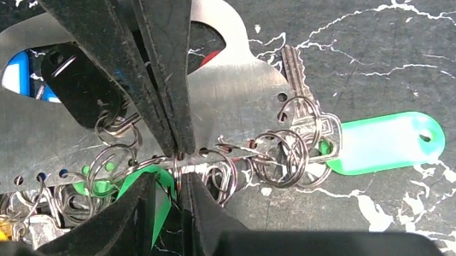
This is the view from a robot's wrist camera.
the green tag @ column 392, row 141 width across = 2.1 cm
range to the green tag @ column 392, row 141 = 15.1 cm
real length of the green tag @ column 392, row 141 = 4.3 cm
